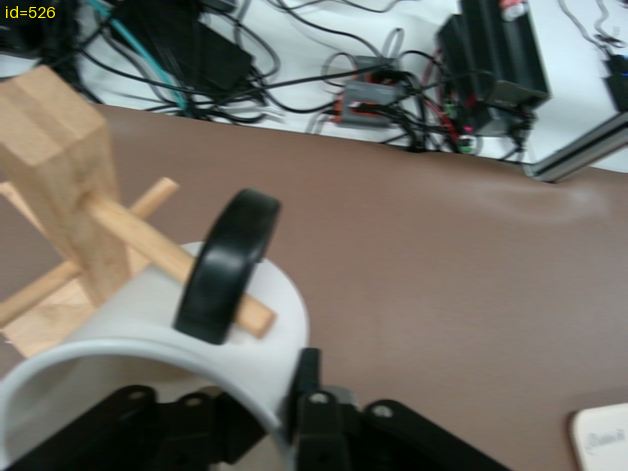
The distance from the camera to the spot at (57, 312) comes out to 37.4 cm.
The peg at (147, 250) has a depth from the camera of 13.5 cm.
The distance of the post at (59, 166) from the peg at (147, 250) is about 3.8 cm.
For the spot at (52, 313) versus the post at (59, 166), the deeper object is the spot at (52, 313).
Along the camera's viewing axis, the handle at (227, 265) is 11.0 cm out.
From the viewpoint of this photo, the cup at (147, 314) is 11.5 cm away.
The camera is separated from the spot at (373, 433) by 10.6 cm.
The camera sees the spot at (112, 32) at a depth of 49.9 cm.
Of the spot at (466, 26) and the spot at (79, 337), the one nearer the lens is the spot at (79, 337).
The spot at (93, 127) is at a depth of 11.4 cm.
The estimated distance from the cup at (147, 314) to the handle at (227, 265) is 3.0 cm.
